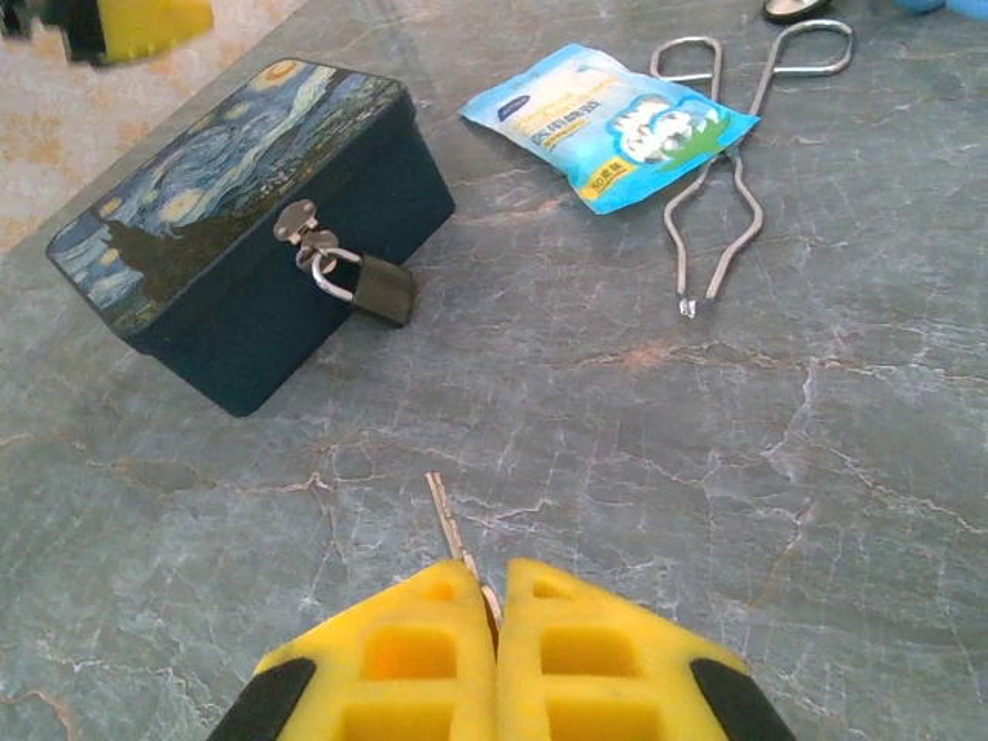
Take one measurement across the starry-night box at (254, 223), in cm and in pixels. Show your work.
Actual size ≈ 17.0 cm
Opposite edges: (131, 347), (397, 80)
Size in the image = √((397 - 131)² + (347 - 80)²) = 377 px
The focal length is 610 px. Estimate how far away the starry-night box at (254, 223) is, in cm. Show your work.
Depth = focal length · actual size / size in the image = 610 · 17.0 / 377 = 27.5 cm
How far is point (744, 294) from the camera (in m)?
0.249
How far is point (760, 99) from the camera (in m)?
0.306
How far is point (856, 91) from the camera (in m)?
0.295
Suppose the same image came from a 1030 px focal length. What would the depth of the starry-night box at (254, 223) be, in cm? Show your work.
Depth = focal length · actual size / size in the image = 1030 · 17.0 / 377 = 46.4 cm
